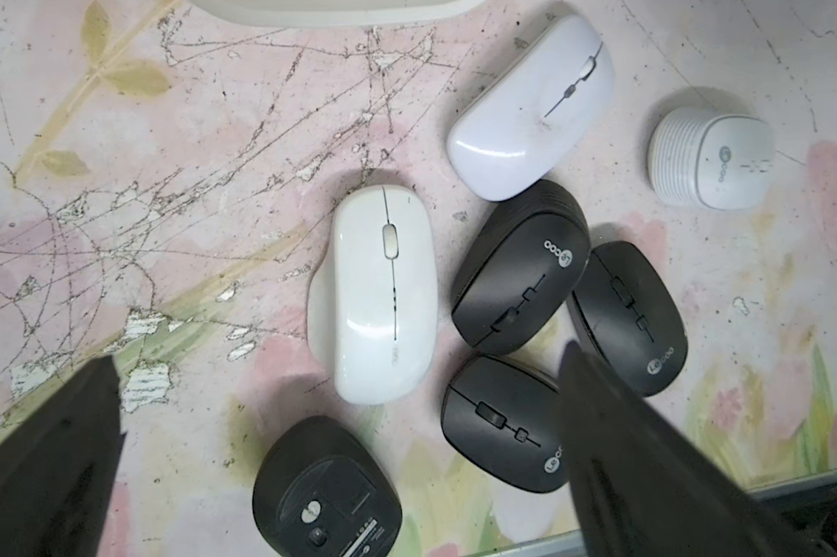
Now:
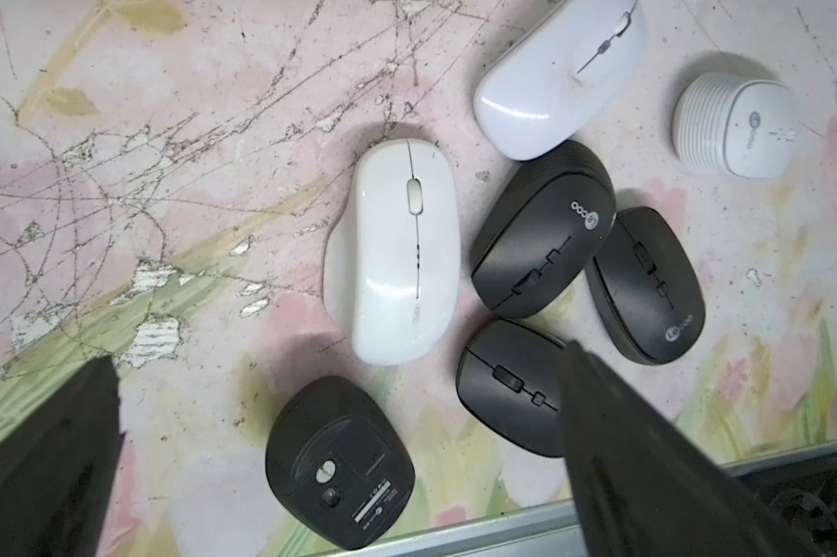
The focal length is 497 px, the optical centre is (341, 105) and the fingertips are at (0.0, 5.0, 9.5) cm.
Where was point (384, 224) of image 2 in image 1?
[361, 267]
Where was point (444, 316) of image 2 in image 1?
[425, 354]
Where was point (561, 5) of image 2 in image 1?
[528, 51]
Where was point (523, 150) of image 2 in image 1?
[497, 191]
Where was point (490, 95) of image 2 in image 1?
[464, 139]
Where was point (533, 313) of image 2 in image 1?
[515, 349]
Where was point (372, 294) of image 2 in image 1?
[353, 335]
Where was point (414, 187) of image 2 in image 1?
[390, 232]
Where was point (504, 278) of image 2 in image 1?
[482, 316]
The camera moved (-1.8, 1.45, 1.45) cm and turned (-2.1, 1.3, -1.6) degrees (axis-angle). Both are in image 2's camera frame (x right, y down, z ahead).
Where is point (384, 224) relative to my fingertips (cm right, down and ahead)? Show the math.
In image 1: (361, 267)
Lens distortion: small
With the camera's turn undone = (361, 267) rotated by (2.1, -1.3, 1.6) degrees = (345, 247)
Disparity in x = 345 − 384 = -39 px
Pixels from centre = 345 − 341 = 4 px
Depth = (focal length × move right − pixels from centre × move ahead) ÷ disparity = (497 × (-1.8) − 4 × 1.45) ÷ (-39) = (-894.6 − 5.8) ÷ (-39) = -900.4 ÷ (-39) = 23.1 cm
Right of the camera ≈ 2.0 cm
Down from the camera ≈ 5.2 cm
From the fingertips = (right, down, depth) − fingertips = (2.0, 5.2, 23.1) − (0.0, 5.0, 9.5) = (2.0, 0.2, 13.6) cm
Is that point where the fingertips would close? no
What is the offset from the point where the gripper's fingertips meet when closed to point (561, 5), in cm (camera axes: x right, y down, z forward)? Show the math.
In image 1: (528, 51)
Lens distortion: small
With the camera's turn undone = (528, 51) rotated by (2.1, -1.3, 1.6) degrees = (518, 38)
Disparity in x = 518 − 561 = -43 px
Pixels from centre = 518 − 341 = 177 px
Depth = (focal length × move right − pixels from centre × move ahead) ÷ disparity = (497 × (-1.8) − 177 × 1.45) ÷ (-43) = (-894.6 − 256.65) ÷ (-43) = -1151.25 ÷ (-43) = 26.8 cm
Right of the camera ≈ 11.9 cm
Down from the camera ≈ -5.0 cm
From the fingertips = (right, down, depth) − fingertips = (11.9, -5.0, 26.8) − (0.0, 5.0, 9.5) = (11.9, -10.0, 17.3) cm
Is that point where the fingertips would close? no
